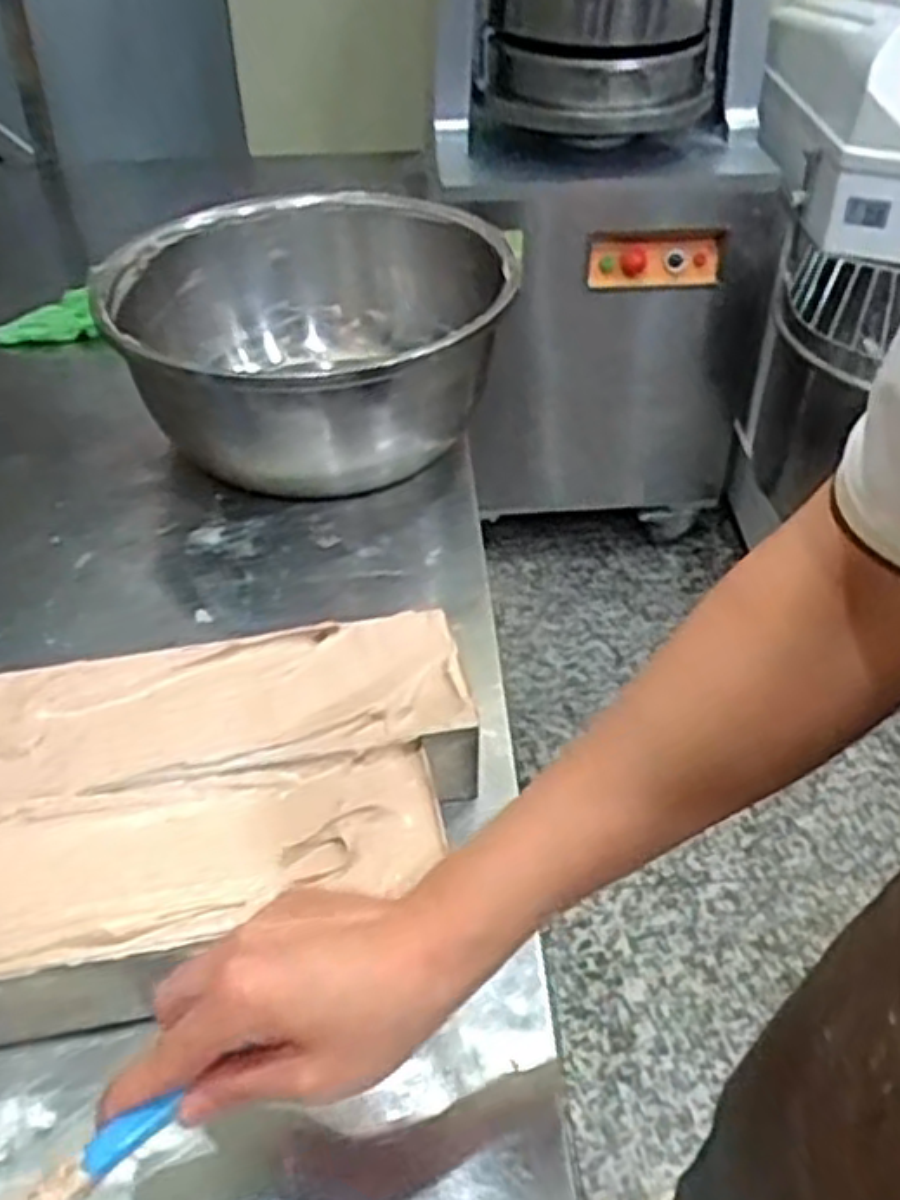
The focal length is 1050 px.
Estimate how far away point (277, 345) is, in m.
0.808
